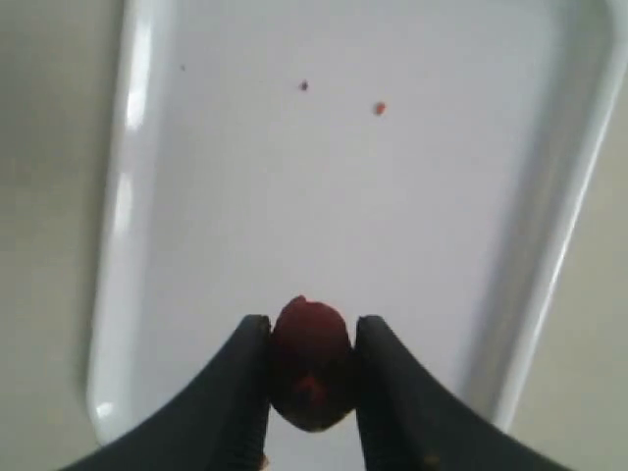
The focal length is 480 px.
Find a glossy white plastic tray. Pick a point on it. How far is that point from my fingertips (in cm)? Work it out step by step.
Where the fingertips would meet: pixel (310, 344), depth ~ 12.0 cm
Glossy white plastic tray: pixel (260, 191), depth ~ 21.3 cm
Ahead = object depth - fingertip depth = 21.3 - 12.0 = 9.3 cm
Right of the fingertips ~ -2.2 cm
Down from the fingertips ~ -4.3 cm
Total distance = sqrt(ahead**2 + right**2 + down**2) = sqrt(9.3**2 + (-2.2)**2 + (-4.3)**2) = 10.5 cm
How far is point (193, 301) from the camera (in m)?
0.23
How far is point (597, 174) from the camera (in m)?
0.17
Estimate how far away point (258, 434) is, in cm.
9.9
